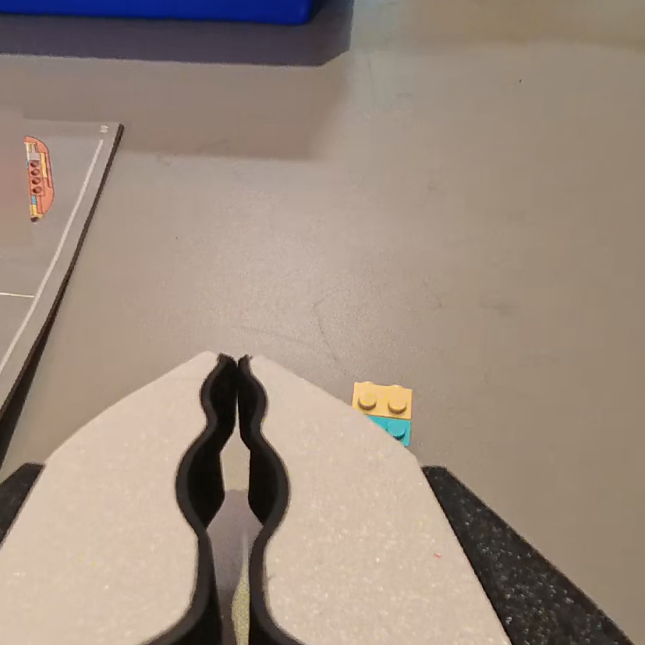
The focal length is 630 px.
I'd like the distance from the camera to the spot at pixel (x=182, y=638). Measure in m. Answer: I'd estimate 0.063 m.
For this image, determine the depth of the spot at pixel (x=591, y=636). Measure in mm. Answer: 70 mm or so.
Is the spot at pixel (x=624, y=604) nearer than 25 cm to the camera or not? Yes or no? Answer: Yes.
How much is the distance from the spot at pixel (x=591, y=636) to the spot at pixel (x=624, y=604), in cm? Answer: ~10.8 cm
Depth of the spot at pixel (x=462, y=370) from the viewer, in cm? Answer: The camera is 20.2 cm from the spot at pixel (x=462, y=370).
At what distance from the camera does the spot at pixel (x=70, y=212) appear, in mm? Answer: Approximately 231 mm.
